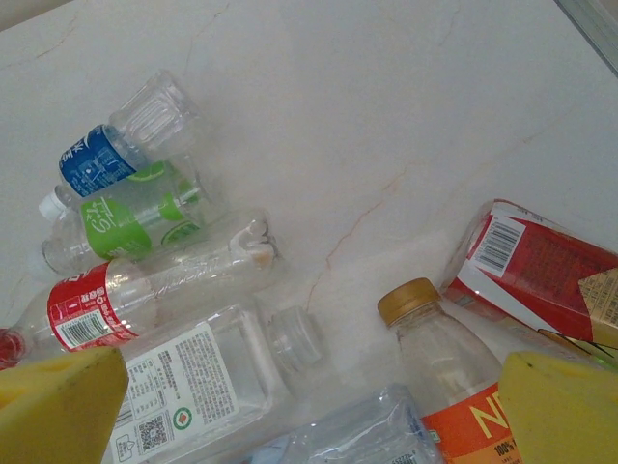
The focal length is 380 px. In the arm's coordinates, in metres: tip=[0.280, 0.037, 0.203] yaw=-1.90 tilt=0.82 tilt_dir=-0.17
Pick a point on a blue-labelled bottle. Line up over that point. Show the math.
Blue-labelled bottle: pixel (153, 128)
Spot straight below the gripper: (355, 367)
Offset right in the picture ≈ -0.150 m
Offset up in the picture ≈ 0.176 m
Picture right, in the arm's axes = (cos(yaw), sin(yaw)) = (cos(-1.90), sin(-1.90)) = (-0.323, -0.946)
Picture up, in the arm's axes = (-sin(yaw), cos(yaw)) = (0.946, -0.323)
Move = offset right × picture right + offset up × picture up = -0.150 × (-0.323, -0.946) + 0.176 × (0.946, -0.323) = (0.215, 0.085) m
New position = tip + move = (0.280, 0.037) + (0.215, 0.085) = (0.495, 0.122) m
Length of the move = √(0.215² + 0.085²) = 0.231 m
Lined up before the move (within 0.02 m)? 0.231 ≥ 0.02, so no
